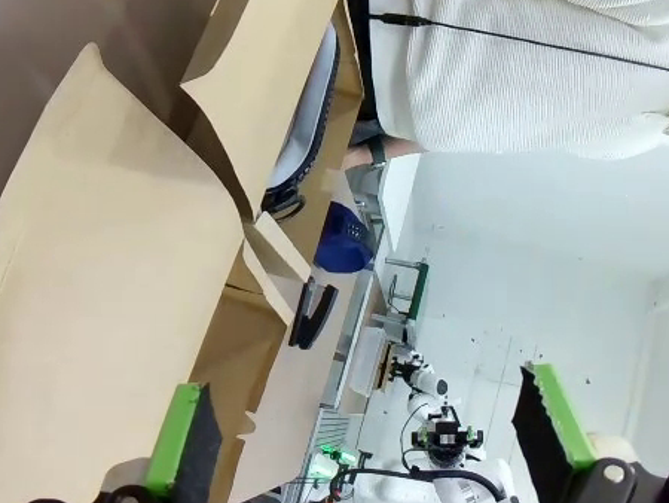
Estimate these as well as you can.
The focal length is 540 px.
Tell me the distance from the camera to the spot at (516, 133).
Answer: 0.805 m
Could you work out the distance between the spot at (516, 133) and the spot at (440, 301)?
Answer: 3.029 m
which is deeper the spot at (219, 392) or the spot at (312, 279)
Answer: The spot at (312, 279)
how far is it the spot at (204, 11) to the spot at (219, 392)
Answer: 0.358 m
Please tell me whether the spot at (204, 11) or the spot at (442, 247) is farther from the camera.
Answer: The spot at (442, 247)
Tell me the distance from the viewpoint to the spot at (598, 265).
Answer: 3.567 m
